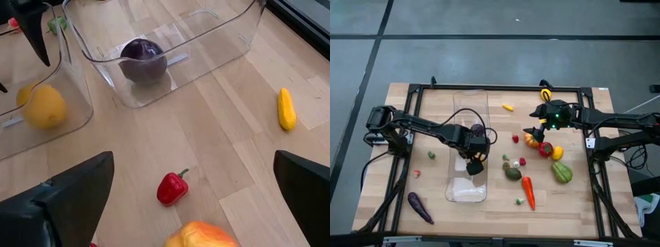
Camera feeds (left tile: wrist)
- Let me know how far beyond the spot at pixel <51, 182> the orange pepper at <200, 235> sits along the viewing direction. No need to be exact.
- by 4 inches
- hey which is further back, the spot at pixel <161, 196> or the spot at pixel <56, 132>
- The spot at pixel <56, 132> lies farther out.
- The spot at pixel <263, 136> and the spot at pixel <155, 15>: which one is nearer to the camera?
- The spot at pixel <263, 136> is closer to the camera.
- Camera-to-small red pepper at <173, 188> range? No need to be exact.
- 10 inches, roughly.
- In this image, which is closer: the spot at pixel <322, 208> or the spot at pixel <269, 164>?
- The spot at pixel <322, 208> is nearer the lens.
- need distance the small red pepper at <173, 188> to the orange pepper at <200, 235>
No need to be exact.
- I'd say 3 inches.
